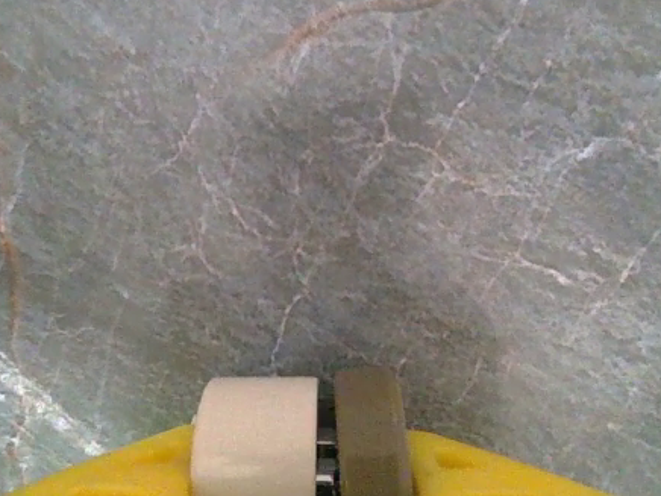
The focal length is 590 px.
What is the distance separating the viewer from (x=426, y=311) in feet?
0.306

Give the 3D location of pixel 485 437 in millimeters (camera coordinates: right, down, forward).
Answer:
(25, 30, 97)

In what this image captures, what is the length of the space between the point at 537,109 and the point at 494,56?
0.033ft

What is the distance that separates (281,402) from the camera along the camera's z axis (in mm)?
80

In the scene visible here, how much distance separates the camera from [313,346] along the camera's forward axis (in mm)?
94

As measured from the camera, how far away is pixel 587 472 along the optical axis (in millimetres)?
98

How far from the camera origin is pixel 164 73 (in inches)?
3.43

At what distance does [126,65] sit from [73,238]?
1.09 inches

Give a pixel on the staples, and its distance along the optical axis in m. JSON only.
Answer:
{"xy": [326, 448], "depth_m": 0.077}

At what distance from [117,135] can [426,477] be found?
0.213 ft

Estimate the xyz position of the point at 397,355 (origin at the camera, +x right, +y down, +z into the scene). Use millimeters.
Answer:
(11, 17, 94)

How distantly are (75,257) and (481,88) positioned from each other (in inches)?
2.65

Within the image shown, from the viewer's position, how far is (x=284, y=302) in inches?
3.65

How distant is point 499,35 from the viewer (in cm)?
8.7

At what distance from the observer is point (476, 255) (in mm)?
92
